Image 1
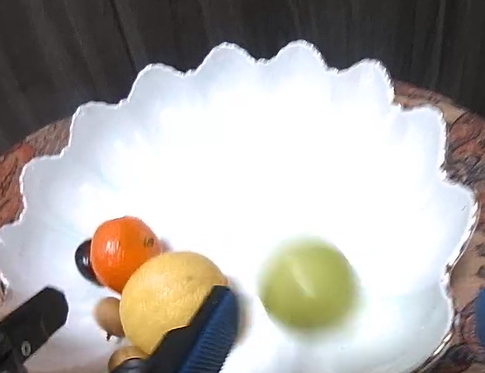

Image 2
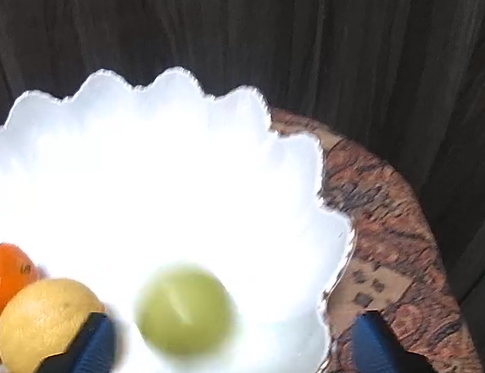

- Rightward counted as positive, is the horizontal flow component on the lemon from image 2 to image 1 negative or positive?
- positive
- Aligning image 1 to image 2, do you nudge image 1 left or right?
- left
